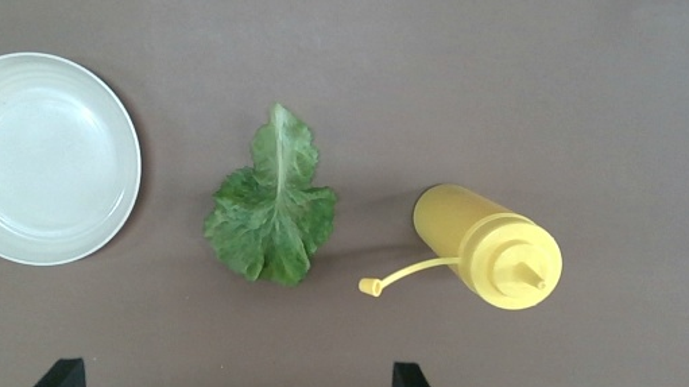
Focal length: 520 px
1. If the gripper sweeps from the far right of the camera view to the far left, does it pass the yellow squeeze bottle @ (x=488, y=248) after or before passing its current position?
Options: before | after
before
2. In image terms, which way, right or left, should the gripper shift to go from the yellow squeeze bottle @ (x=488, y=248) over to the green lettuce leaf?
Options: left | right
left
